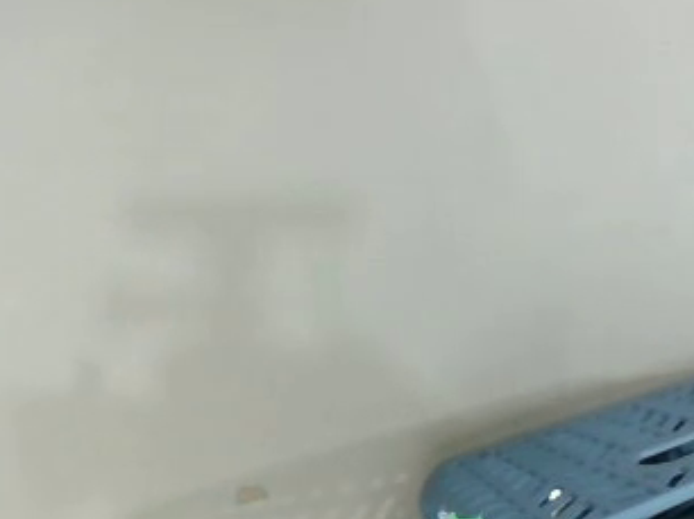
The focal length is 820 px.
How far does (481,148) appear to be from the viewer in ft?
1.074

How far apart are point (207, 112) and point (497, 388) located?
0.160m

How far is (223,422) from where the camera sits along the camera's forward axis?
0.313 m

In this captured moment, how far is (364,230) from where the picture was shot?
1.052ft

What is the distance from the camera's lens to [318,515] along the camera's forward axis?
1.046 feet

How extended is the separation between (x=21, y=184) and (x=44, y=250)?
27mm

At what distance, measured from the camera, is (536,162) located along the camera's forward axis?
1.085 feet

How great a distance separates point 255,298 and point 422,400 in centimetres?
7.8

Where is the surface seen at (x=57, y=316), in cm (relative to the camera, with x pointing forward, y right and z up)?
(30.3, -11.1, -2.0)

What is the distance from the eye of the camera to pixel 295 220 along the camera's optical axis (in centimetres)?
31.7

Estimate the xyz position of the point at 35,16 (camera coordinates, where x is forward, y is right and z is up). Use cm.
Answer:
(30.1, -12.4, 9.5)

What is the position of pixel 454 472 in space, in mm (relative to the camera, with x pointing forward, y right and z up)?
(312, 41, -83)

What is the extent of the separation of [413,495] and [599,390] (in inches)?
3.59

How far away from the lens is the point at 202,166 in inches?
12.25

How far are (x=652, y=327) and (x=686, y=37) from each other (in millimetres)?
133

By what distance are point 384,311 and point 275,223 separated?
5.5 cm

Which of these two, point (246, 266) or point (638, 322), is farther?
point (638, 322)

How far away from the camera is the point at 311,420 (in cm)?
31.8

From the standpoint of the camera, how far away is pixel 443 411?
1.069 feet

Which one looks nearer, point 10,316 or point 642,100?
point 10,316

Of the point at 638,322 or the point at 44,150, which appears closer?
the point at 44,150
